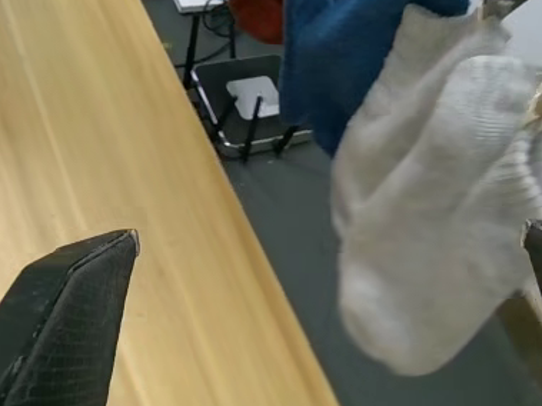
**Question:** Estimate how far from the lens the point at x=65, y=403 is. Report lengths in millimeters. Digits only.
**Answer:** 73

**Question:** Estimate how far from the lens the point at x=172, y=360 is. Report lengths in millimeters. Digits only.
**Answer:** 307

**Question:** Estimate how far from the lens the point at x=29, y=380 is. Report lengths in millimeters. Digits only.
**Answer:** 63

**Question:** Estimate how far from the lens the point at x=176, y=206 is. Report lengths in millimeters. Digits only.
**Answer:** 358

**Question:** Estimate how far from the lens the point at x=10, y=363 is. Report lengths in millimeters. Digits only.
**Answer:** 62

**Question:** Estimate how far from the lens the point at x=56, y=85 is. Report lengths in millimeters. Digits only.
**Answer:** 381

